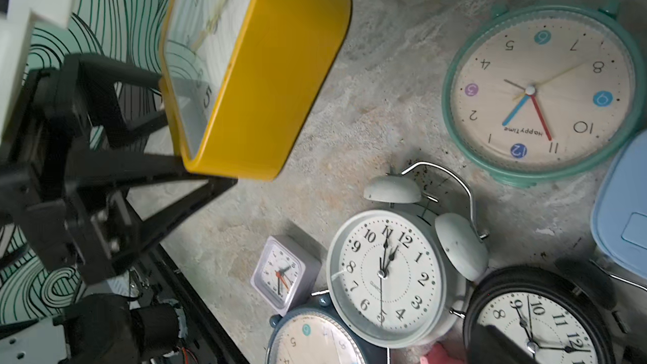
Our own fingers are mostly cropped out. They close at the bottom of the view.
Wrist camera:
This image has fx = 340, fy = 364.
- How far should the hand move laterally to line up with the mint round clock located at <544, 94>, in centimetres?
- Right 17.9 centimetres
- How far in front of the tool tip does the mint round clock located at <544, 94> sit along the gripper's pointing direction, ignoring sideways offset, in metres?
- 0.178 metres
